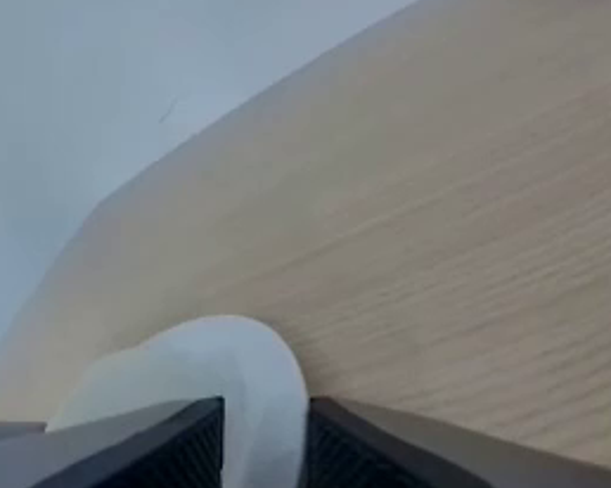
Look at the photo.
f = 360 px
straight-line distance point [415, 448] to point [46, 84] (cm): 65.0
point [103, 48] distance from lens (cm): 43.2
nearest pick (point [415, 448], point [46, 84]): point [415, 448]
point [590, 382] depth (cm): 9.4
